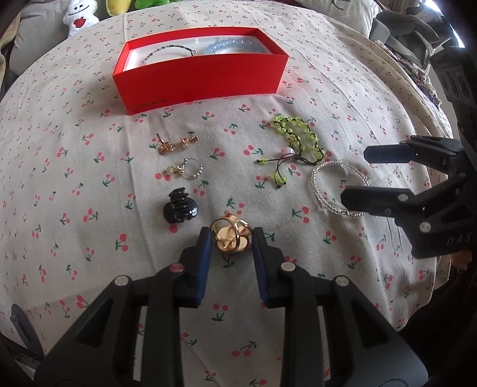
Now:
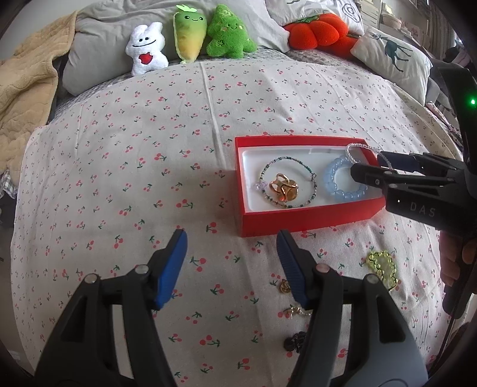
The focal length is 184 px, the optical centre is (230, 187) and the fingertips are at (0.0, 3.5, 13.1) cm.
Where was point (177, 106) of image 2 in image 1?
[99, 47]
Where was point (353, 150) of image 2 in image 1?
[246, 38]
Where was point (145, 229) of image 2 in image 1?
[57, 131]
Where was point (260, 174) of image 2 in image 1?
[144, 60]
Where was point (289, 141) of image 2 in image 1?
[176, 35]
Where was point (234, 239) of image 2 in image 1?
[121, 116]
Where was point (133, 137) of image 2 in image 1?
[62, 79]
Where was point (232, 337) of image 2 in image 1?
[108, 205]
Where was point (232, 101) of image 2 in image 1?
[144, 33]
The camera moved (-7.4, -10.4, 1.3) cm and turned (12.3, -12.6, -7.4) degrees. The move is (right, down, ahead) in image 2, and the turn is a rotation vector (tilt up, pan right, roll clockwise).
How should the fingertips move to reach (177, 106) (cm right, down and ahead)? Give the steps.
In image 1: (99, 47)
Lens distortion: too large to triangulate
Depth: about 30.2 cm
Right of the camera: about -9.6 cm
Down from the camera: about -14.8 cm
From the fingertips = (right, down, depth) - fingertips = (-9.6, -14.8, 30.2) - (0.0, 3.5, 13.1) = (-9.6, -18.3, 17.1) cm
Between the fingers? no
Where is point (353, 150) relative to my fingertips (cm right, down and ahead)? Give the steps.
In image 1: (246, 38)
Lens distortion: too large to triangulate
Depth: about 19.9 cm
Right of the camera: about 16.1 cm
Down from the camera: about -4.8 cm
From the fingertips = (right, down, depth) - fingertips = (16.1, -4.8, 19.9) - (0.0, 3.5, 13.1) = (16.1, -8.3, 6.8) cm
Between the fingers? no
